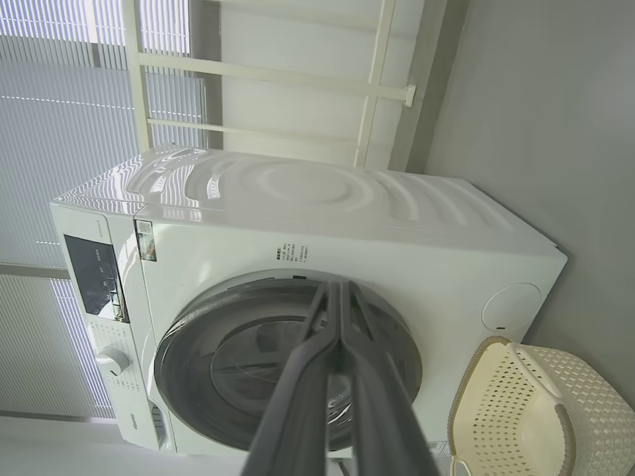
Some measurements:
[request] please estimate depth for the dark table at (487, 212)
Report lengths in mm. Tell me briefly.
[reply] I'd need a view that shows the dark table, and this one doesn't.
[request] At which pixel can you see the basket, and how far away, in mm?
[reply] (600, 424), 344 mm
